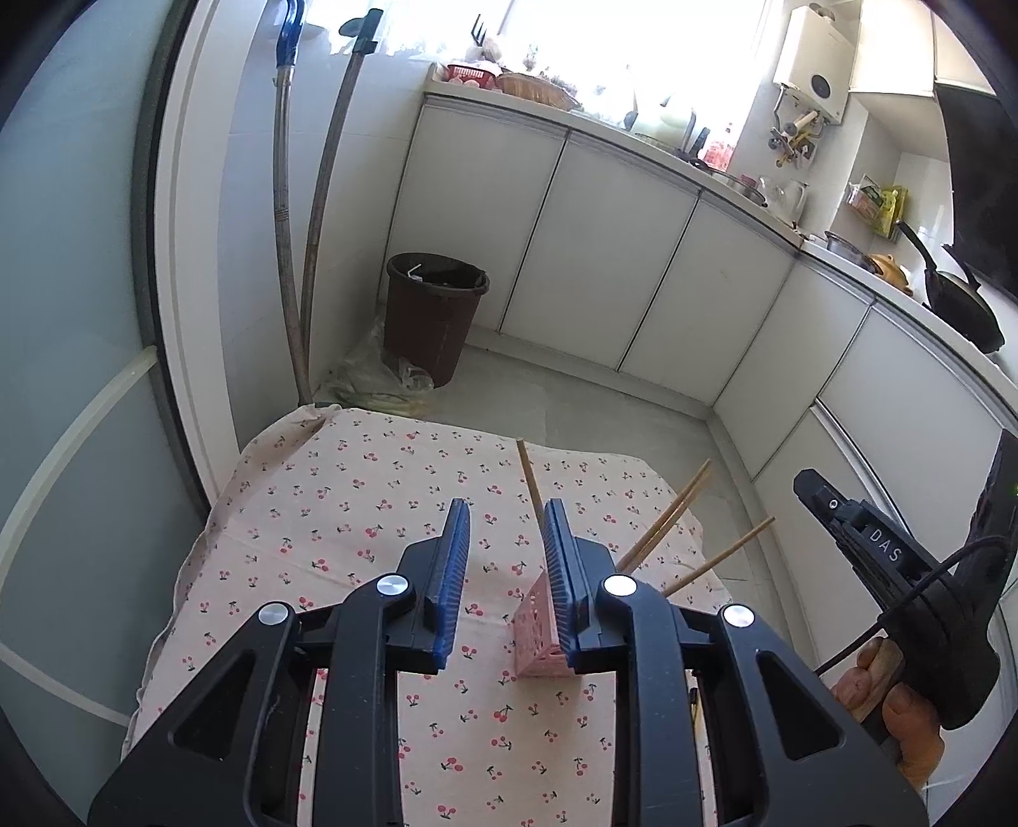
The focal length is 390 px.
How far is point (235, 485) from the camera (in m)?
0.353
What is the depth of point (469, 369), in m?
1.154
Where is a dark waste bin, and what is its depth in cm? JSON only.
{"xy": [436, 294], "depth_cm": 82.6}
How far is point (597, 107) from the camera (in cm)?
117.5
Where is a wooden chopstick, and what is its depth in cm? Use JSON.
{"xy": [669, 512], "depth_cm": 29.1}
